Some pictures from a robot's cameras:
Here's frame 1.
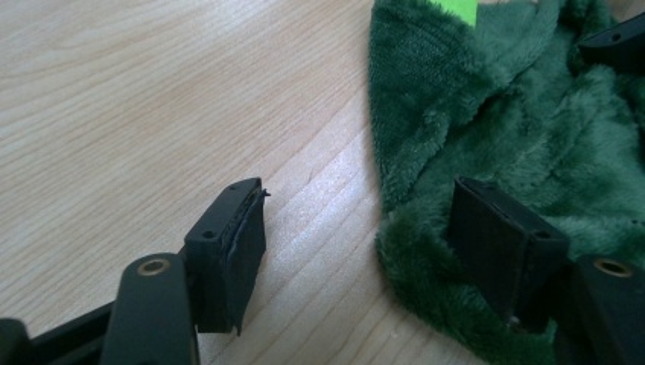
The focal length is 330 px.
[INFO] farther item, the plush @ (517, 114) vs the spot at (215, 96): spot at (215, 96)
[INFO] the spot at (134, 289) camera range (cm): 5.8
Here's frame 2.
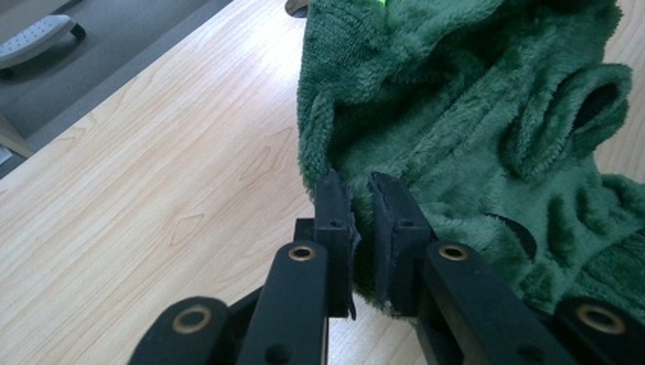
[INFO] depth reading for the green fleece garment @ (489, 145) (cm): 12.0
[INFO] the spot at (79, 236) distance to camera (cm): 25.9
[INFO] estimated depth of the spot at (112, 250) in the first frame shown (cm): 10.7
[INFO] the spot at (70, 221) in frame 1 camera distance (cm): 10.9
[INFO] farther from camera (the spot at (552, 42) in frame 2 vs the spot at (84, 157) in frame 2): spot at (84, 157) in frame 2
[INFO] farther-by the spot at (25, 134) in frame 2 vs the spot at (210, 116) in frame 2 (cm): 84.6
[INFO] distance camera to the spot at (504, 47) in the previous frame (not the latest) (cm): 11.4
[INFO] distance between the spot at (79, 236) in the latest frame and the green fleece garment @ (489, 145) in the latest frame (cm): 29.4
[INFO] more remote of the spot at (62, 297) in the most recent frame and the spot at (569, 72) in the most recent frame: spot at (62, 297) in the most recent frame
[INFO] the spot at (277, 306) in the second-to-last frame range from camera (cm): 10.5
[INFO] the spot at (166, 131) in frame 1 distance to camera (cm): 12.3
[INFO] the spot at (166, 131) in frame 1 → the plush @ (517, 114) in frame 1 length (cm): 12.4
